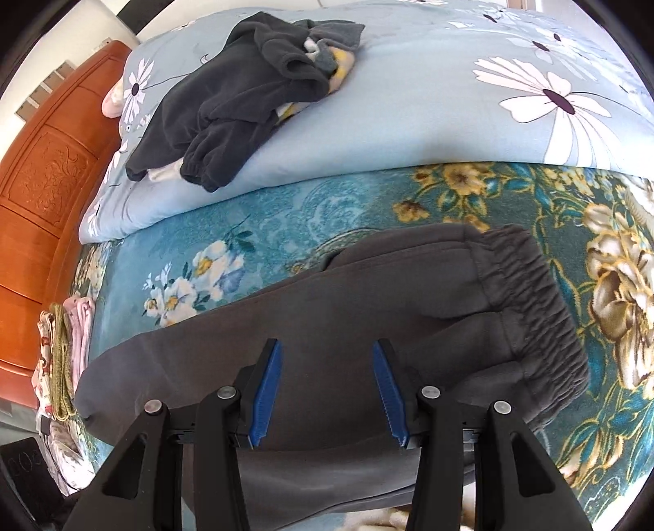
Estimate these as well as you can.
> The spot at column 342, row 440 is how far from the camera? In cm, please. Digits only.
13.8
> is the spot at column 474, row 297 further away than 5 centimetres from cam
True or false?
true
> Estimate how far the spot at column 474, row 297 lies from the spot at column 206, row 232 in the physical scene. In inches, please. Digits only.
13.0
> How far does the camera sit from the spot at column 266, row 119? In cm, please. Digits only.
23.7
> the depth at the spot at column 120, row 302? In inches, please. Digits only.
14.8
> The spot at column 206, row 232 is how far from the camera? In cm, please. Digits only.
32.1
